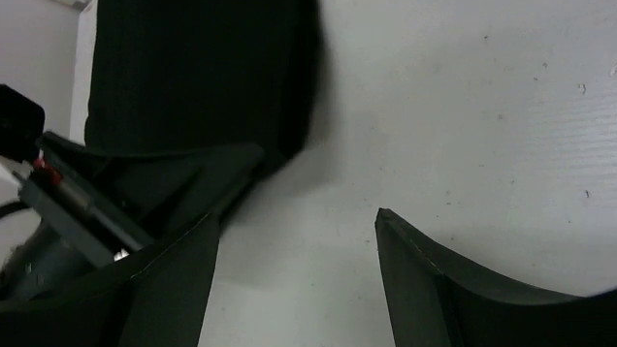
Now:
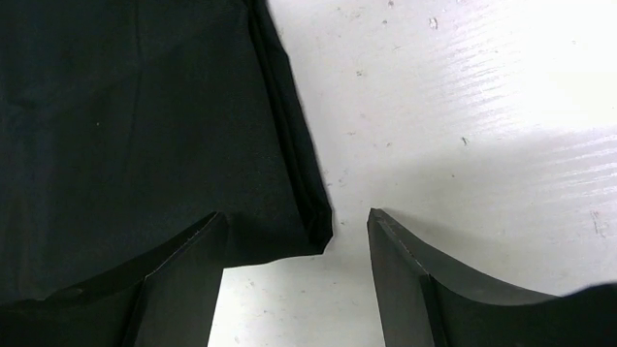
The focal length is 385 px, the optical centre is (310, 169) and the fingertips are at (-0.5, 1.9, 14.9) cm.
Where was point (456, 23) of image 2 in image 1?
[604, 93]
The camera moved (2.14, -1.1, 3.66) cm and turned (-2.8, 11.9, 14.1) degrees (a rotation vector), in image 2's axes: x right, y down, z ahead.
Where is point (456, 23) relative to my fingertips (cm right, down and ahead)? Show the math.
Match in image 1: (604, 93)
Lens distortion: small, but the parallax is too slight for a reliable depth
Depth by eye: about 13.2 cm
Right of the camera = (x - centre x) * depth / focal length = (456 - 310) * 13.2 / 385 = 5.0 cm
Down from the camera = (y - centre y) * depth / focal length = (23 - 169) * 13.2 / 385 = -5.0 cm
Offset = (right, down, depth) - fingertips = (5.0, -5.0, 13.2) - (-0.5, 1.9, 14.9) = (5.5, -6.9, -1.7) cm
Is that point where the fingertips would close? no
